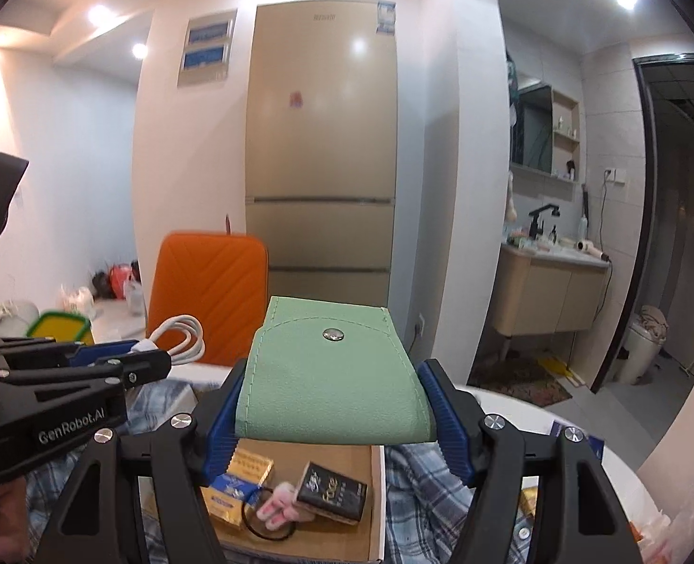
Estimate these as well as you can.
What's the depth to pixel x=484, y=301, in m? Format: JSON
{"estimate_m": 1.164}

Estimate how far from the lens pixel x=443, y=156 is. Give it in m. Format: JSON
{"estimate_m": 1.119}

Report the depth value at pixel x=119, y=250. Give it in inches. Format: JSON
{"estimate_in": 98.5}

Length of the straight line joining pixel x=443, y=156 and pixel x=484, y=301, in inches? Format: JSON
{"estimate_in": 25.5}

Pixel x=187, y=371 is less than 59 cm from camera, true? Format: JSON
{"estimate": true}

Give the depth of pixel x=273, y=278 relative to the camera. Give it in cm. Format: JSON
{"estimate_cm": 101.8}

